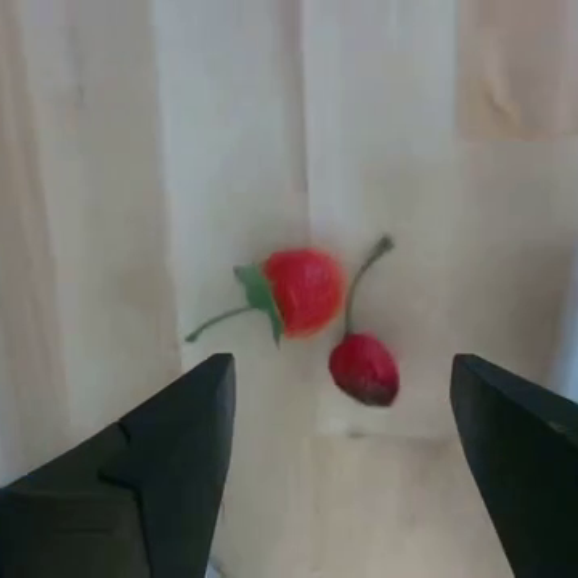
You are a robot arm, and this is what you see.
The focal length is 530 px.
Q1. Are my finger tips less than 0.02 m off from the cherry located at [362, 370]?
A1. no

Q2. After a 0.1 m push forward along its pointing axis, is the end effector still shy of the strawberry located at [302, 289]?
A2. no

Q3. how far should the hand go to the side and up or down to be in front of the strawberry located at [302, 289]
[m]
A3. 0.012 m to the left, 0.003 m up

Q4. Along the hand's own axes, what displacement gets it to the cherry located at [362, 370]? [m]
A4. 0.005 m to the right, 0.020 m down, 0.038 m forward

